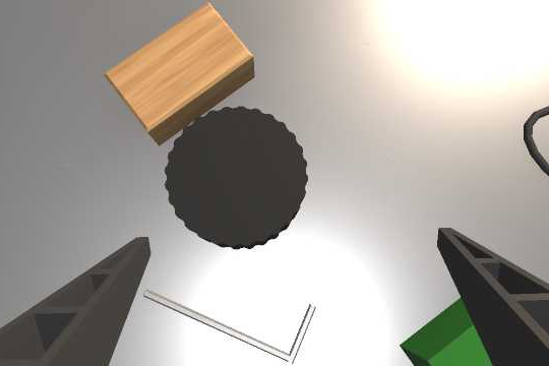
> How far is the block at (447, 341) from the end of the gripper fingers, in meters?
About 0.096 meters.
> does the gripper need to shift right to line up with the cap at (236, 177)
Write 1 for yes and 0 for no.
0
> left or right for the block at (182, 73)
Left.
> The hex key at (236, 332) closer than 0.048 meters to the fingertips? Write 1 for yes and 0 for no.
0
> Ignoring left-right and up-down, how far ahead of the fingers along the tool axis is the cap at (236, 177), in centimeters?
About 7.1 centimeters.
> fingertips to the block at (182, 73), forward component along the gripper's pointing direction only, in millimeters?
About 101 millimeters.
